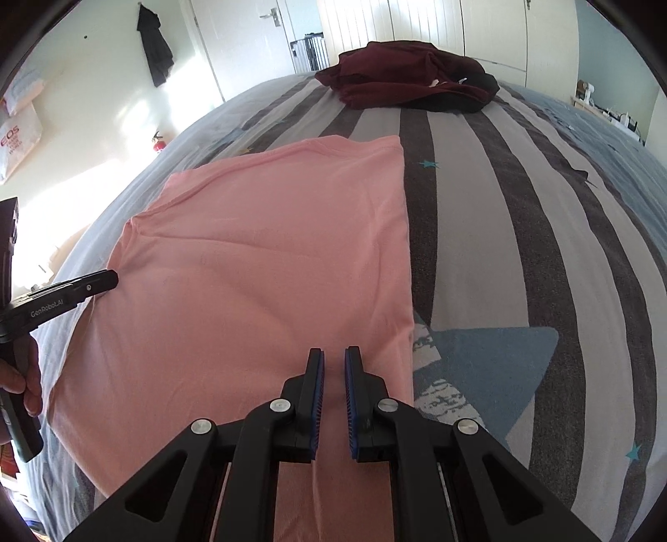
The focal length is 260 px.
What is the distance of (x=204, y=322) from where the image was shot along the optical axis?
0.141 m

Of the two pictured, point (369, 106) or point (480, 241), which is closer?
point (480, 241)

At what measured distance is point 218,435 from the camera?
0.209 ft

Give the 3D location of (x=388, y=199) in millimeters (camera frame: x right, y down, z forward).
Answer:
(37, -61, 164)

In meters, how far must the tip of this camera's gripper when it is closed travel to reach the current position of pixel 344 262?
0.055

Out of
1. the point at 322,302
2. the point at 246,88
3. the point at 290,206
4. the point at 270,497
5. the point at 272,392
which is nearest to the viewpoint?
the point at 270,497

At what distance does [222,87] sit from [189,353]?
2654 millimetres

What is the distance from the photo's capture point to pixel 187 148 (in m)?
0.409

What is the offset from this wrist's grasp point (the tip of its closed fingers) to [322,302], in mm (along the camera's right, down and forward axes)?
(-7, -30, 7)

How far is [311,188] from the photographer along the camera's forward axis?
0.193m

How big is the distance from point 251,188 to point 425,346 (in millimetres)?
192

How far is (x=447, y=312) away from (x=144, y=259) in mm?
247

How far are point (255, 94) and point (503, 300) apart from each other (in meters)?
0.843

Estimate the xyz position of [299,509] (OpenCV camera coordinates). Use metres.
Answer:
(-0.016, 0.097, 0.083)

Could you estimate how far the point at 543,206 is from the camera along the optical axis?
0.162 meters

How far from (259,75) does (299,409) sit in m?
2.478

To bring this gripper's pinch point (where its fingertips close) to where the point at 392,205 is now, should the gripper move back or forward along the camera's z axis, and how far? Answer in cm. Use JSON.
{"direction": "forward", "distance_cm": 3.0}

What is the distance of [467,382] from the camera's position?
10.4 cm

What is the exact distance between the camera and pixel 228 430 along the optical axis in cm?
6.7

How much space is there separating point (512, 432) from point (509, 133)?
0.368 m

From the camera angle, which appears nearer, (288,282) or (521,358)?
(521,358)

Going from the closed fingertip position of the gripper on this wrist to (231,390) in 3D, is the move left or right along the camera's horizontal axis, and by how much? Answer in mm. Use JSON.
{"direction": "left", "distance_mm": 53}

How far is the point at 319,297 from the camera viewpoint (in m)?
0.139

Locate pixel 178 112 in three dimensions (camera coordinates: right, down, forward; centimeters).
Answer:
(-129.9, -148.2, 146.8)

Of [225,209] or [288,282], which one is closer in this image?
[288,282]

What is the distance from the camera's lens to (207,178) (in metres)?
0.240

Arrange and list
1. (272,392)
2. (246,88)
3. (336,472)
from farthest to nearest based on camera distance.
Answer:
(246,88), (272,392), (336,472)
